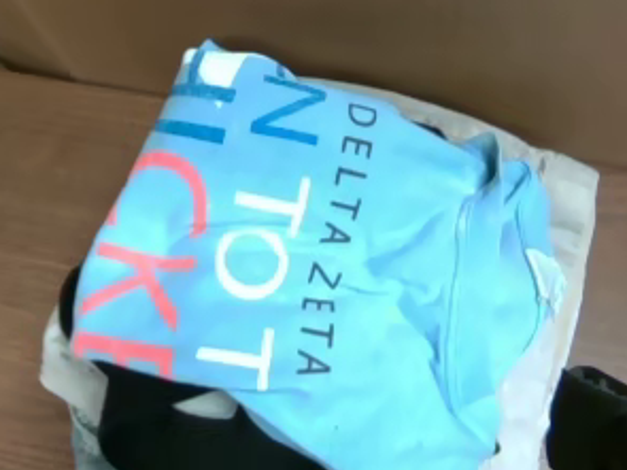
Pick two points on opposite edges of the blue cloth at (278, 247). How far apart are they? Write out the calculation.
Physical span ≈ 20.5 cm
Opposite edges: (132, 174), (510, 364)
Span in pixels = √((510 - 132)² + (364 - 174)²) = 423 px
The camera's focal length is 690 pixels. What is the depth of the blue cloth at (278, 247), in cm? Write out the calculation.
Depth = focal length · physical span / span in pixels = 690 · 20.5 / 423 = 33.4 cm
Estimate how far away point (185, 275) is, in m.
0.329
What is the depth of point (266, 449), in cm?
32.1
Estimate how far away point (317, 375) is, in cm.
30.3
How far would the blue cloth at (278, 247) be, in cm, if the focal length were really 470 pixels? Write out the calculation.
Depth = focal length · physical span / span in pixels = 470 · 20.5 / 423 = 22.8 cm
